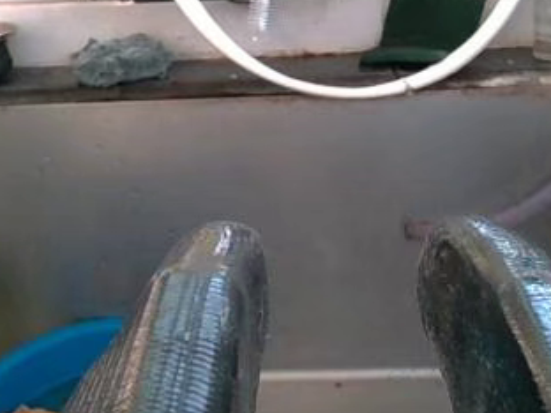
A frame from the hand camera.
Input: What's the range from the camera to point (320,283)?
(A) 1.604 m
(B) 0.902 m
(C) 0.508 m
(D) 2.851 m
Output: (C)
Input: Quick check: how far is point (467,175) from point (511,96)?
(A) 0.086 m
(B) 0.059 m
Output: (B)
Input: What's the distance to point (467,175) from the camera position?
(A) 0.226 m
(B) 0.463 m
Output: (B)
